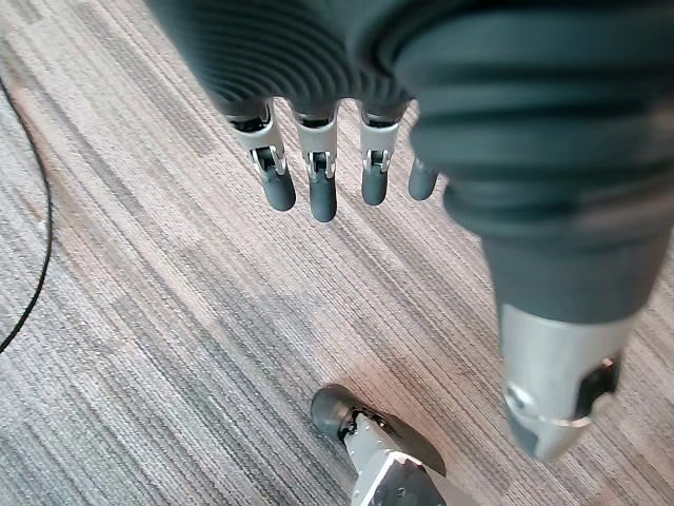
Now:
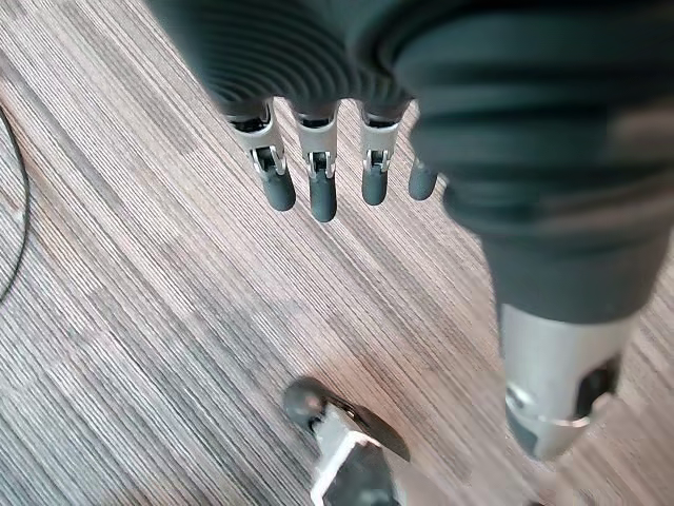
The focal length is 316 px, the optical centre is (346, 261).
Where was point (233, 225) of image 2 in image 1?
[254, 227]
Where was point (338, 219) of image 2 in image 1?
[359, 218]
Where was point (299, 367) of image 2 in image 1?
[325, 374]
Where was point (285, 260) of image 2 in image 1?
[307, 262]
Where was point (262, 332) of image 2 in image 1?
[286, 338]
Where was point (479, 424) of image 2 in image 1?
hidden
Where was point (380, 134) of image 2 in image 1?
on the gripper
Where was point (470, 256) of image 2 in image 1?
hidden
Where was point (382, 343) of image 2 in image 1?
[411, 347]
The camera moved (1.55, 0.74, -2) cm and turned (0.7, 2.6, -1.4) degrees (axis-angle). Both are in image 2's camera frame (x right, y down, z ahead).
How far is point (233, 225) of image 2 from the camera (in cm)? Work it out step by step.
Same point in image 1: (254, 227)
Lens distortion: small
Corrected for the turn = (254, 227) rotated by (-0.7, -2.6, 1.4) degrees = (239, 228)
Parallax in x = 239 - 233 = 6 px, too small to triangulate
Depth ≈ 45.5 cm
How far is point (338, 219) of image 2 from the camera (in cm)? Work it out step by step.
Same point in image 1: (359, 218)
Lens distortion: small
Corrected for the turn = (359, 218) rotated by (-0.7, -2.6, 1.4) degrees = (346, 222)
Parallax in x = 346 - 338 = 8 px, too small to triangulate
Depth ≈ 47.7 cm
